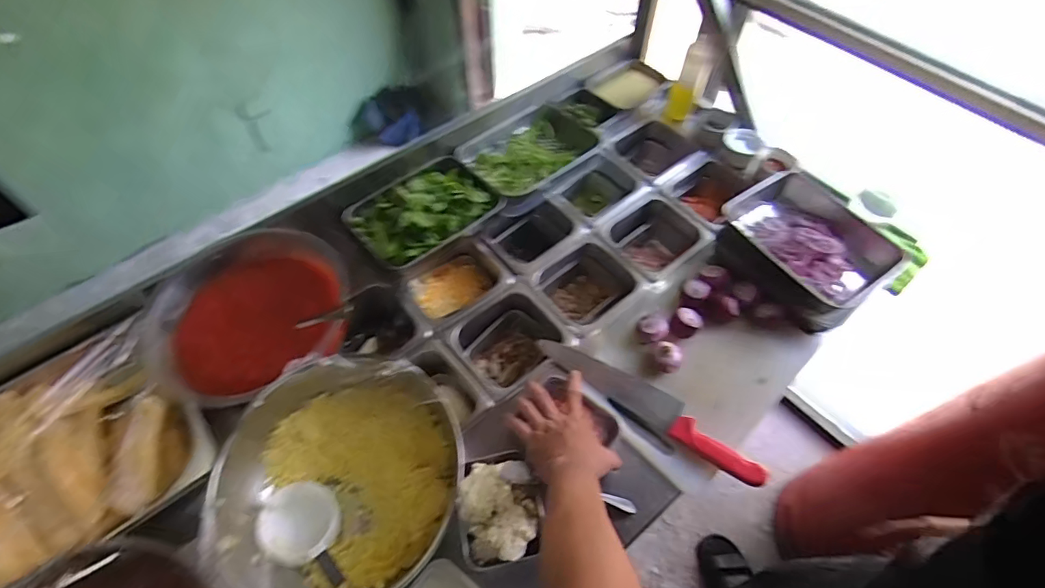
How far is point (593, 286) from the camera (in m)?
0.879
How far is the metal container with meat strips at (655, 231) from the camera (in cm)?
99.1
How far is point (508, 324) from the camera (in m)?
0.816
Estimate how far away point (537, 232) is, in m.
0.938
